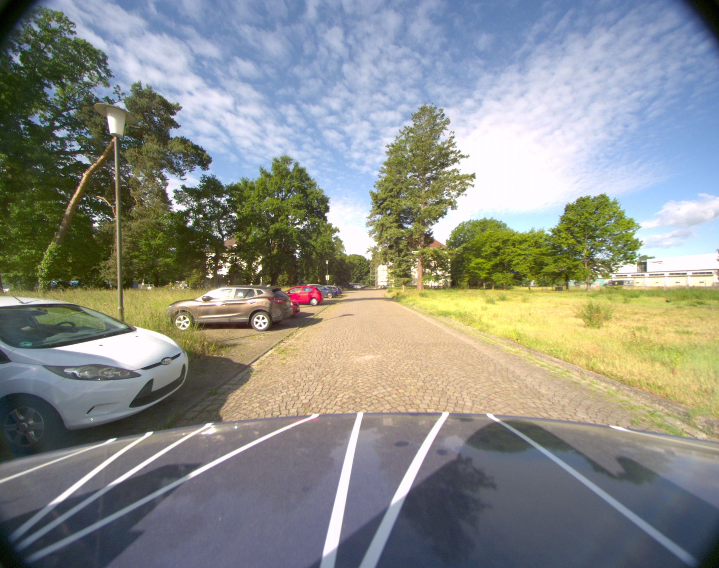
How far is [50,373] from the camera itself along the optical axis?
254 cm

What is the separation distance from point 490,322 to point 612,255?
1053 inches

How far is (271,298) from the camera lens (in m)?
8.80

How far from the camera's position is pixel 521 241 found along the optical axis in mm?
40825

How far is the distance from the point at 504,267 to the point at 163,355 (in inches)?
2026

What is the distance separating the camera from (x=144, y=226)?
2483cm

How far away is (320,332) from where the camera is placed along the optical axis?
29.2ft

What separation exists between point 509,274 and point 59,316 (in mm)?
49056

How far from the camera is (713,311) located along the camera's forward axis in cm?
1201

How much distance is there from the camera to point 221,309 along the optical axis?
8.55 metres

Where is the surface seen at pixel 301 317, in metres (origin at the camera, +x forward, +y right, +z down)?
(13.19, -3.12, 1.60)

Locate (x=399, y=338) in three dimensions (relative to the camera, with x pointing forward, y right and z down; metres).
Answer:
(7.45, 1.13, 1.53)

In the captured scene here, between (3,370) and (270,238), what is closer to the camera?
(3,370)

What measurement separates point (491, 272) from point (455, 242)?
61.8 feet

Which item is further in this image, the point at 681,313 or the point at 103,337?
the point at 681,313

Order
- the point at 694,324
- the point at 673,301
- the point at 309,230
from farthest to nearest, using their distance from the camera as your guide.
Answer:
the point at 309,230 > the point at 673,301 > the point at 694,324

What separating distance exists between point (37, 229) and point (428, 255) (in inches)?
1559

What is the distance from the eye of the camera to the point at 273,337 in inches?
334

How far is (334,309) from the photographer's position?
55.3 feet

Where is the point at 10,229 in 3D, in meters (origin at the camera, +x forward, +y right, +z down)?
(19.68, -27.31, -4.47)

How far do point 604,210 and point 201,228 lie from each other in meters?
46.8

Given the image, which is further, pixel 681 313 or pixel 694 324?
pixel 681 313

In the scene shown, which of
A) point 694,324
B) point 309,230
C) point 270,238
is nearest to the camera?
point 694,324
